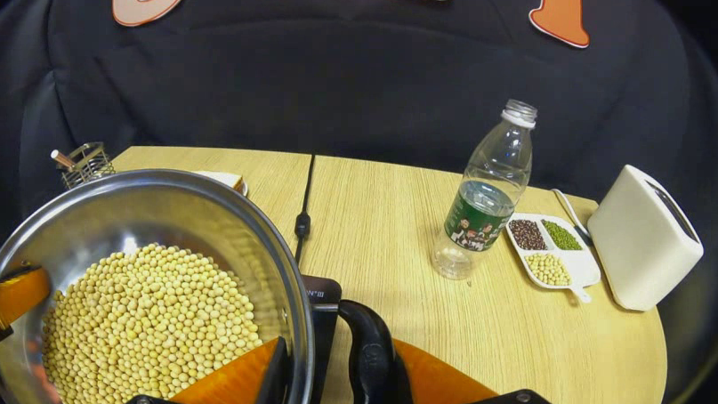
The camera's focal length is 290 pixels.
<question>Distance of the spot at column 538, row 141 from the lens? [millimeters] Spell it out.</question>
<answer>five hundred fifty-eight millimetres</answer>
<question>Would you say the spot at column 240, row 12 or the spot at column 127, row 108 is farther from the camera?</question>
<answer>the spot at column 127, row 108</answer>
<question>How far away does the spot at column 471, row 258 sit from the point where this was shot? [millimeters] Spell it out.</question>
<answer>two hundred ninety-five millimetres</answer>
<question>What depth does the camera see the spot at column 339, row 92 at? [millimeters] Spell it out.</question>
<answer>five hundred thirty-seven millimetres</answer>
